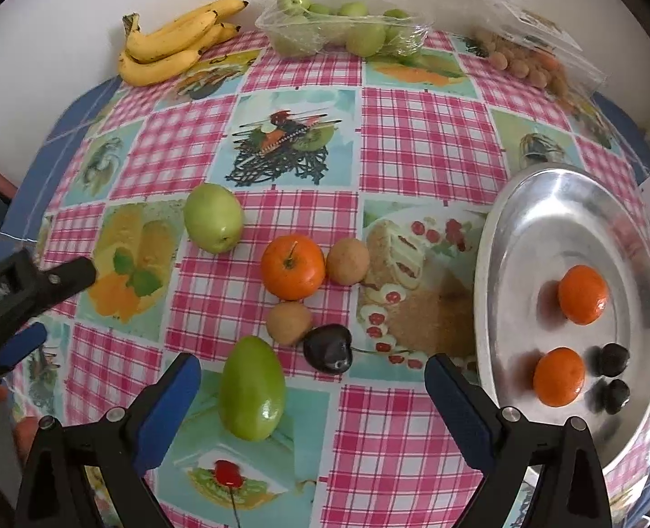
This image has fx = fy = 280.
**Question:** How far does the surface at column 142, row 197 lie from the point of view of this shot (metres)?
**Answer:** Roughly 0.213 m.

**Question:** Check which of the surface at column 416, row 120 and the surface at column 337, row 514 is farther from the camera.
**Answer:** That's the surface at column 416, row 120.

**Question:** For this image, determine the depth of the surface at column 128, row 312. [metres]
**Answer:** 0.177 m.

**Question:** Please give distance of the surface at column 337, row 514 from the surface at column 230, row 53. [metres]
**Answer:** It comes to 0.501 m.

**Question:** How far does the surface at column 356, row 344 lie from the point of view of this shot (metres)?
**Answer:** It's 0.157 m away.

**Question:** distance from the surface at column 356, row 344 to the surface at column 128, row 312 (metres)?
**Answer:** I'd say 0.174 m.

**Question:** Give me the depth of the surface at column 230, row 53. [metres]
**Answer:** Approximately 0.290 m.

